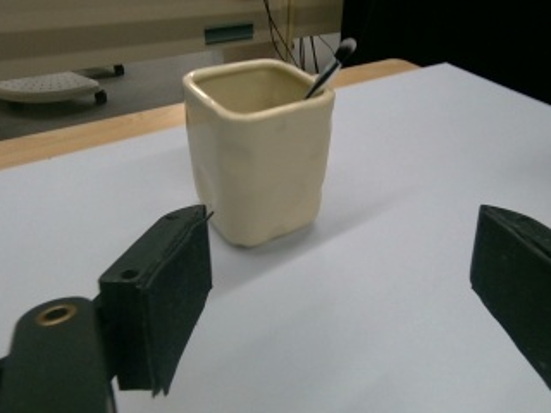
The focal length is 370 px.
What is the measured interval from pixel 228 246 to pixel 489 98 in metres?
0.453

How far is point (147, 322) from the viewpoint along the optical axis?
67mm

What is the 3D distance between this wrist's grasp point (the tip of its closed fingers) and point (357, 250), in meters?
0.172

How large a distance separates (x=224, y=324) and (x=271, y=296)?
3.4 centimetres

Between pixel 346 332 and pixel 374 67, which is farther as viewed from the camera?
pixel 374 67

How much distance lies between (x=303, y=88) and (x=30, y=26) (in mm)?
1238

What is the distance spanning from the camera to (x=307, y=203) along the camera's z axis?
269mm

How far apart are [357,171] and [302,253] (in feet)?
0.406

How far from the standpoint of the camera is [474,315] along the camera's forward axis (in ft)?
0.764

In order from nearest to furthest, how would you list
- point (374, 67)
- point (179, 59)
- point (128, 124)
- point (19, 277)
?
point (19, 277), point (128, 124), point (374, 67), point (179, 59)

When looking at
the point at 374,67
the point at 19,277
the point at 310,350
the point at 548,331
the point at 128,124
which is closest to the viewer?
the point at 548,331

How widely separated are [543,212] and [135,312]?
0.364 metres

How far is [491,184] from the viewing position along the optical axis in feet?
1.137

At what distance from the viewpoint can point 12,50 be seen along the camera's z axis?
115.6 centimetres

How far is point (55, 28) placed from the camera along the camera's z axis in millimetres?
1175

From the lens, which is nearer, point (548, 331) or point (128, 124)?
point (548, 331)

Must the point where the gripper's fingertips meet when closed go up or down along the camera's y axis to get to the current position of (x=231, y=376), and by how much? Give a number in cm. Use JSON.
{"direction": "down", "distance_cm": 8.5}

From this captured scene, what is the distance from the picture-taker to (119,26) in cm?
126.2

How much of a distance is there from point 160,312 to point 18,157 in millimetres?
402

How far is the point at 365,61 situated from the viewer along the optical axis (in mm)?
1481

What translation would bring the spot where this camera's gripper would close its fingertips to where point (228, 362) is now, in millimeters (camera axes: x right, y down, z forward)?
(-44, 80, 97)

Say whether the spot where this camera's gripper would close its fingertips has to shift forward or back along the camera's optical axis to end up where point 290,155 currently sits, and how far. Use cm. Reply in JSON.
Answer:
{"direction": "forward", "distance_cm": 11.9}

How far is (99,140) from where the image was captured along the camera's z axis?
420 mm

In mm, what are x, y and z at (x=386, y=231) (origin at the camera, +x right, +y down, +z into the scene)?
(89, 20, 293)

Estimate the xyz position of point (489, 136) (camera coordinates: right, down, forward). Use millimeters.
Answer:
(254, -83, 422)

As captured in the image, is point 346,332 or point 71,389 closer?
point 71,389

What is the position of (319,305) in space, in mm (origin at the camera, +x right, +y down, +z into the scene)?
(29, 63, 237)
